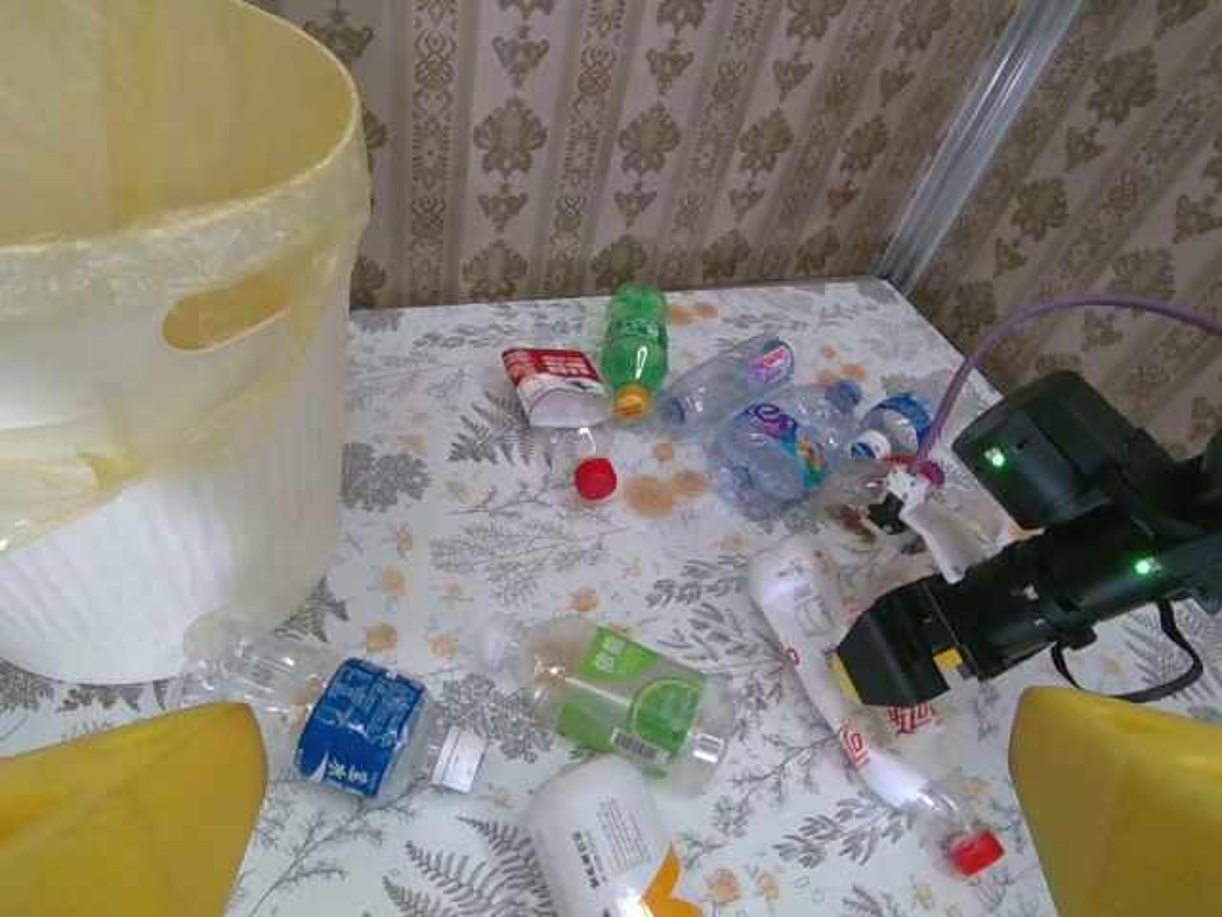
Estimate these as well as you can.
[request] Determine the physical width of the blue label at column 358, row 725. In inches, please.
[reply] Approximately 2 inches.
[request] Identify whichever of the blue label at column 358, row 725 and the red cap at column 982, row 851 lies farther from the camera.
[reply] The more distant is the red cap.
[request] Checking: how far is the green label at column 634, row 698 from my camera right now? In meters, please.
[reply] I'd estimate 0.43 meters.
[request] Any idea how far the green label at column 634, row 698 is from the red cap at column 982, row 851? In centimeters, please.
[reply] My estimate is 23 centimeters.
